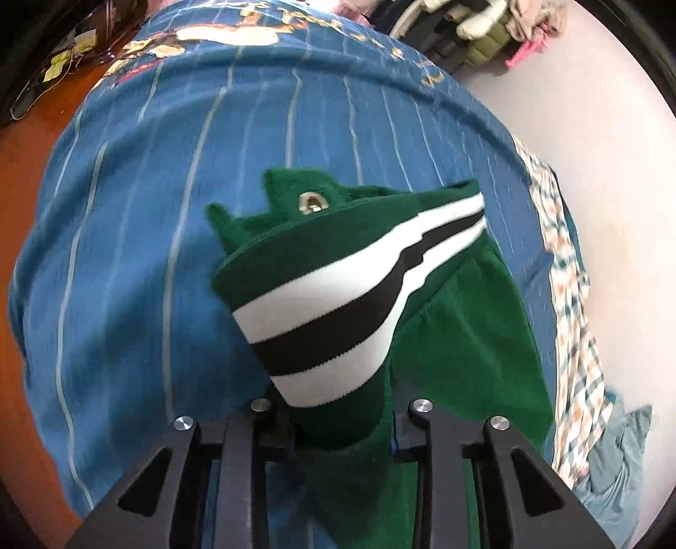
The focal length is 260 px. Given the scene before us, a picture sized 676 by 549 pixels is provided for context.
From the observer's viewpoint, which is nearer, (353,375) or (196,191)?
(353,375)

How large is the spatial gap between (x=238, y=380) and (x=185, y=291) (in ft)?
0.205

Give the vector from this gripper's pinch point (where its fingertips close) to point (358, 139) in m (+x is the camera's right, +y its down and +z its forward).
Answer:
(0.019, -0.185, 0.107)

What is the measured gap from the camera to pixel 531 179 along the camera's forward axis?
1.880 ft

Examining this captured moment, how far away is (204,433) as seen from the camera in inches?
2.43

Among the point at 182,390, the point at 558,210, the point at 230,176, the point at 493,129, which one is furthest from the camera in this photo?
the point at 558,210

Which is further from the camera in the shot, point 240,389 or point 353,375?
point 240,389

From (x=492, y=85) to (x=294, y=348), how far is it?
1.934 metres

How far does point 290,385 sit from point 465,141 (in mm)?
497

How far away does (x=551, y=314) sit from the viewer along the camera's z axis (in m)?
0.471

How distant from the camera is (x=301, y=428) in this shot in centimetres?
7.5

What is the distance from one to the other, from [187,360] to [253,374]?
4.2 centimetres

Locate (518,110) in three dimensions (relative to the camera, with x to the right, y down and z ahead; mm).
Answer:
(1038, -1023, 981)

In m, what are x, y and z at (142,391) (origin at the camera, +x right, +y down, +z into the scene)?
(-0.115, 0.062, 0.110)

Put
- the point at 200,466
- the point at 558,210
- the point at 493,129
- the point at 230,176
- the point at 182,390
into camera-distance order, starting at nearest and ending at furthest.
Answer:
the point at 200,466, the point at 182,390, the point at 230,176, the point at 493,129, the point at 558,210

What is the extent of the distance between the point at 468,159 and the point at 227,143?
38.3 cm

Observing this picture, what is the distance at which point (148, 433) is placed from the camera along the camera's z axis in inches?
4.09

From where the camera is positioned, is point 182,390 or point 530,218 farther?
point 530,218

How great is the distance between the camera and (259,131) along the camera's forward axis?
0.594 ft

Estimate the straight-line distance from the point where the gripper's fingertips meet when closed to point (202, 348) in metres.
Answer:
0.081

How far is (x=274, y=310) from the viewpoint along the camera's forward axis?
0.195 feet

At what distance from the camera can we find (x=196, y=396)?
0.126 meters

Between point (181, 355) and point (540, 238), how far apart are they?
0.710 meters

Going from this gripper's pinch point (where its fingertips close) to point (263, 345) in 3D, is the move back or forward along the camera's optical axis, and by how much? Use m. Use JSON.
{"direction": "back", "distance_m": 0.067}

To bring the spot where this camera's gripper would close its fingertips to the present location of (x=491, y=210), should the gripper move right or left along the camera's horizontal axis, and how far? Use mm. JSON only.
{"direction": "right", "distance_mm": 248}

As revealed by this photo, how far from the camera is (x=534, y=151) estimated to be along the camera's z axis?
3.164 feet

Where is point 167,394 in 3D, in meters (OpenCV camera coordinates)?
(-0.101, 0.064, 0.118)
